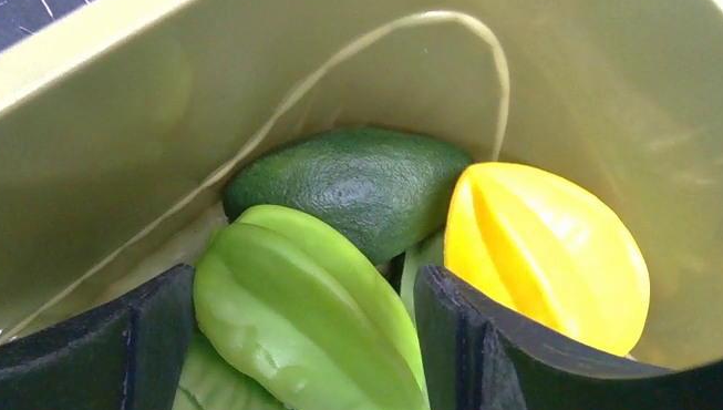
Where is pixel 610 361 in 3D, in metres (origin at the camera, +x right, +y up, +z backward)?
(0.037, -0.023, -0.072)

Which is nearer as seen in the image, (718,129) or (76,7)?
(718,129)

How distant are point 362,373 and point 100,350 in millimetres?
75

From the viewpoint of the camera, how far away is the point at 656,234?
16.4cm

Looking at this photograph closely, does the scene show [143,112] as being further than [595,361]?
Yes

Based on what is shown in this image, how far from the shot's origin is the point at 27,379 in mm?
60

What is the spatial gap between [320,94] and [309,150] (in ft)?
0.07

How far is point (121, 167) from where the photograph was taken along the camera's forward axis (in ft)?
0.35

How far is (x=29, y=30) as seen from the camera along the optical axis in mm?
217

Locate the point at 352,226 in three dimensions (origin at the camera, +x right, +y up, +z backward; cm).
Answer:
(-0.4, -0.8, -17.2)

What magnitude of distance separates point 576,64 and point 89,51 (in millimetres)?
125

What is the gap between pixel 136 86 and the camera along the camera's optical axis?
83 millimetres

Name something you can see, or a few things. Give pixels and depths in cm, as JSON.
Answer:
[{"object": "dark avocado", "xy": [349, 180], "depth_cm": 17.0}, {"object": "yellow starfruit", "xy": [548, 252], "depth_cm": 15.3}, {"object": "green starfruit", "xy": [303, 301], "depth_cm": 13.2}]

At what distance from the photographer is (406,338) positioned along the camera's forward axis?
0.474 feet

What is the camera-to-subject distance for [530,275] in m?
0.15

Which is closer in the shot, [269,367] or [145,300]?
[145,300]

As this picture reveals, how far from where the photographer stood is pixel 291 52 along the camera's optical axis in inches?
4.79
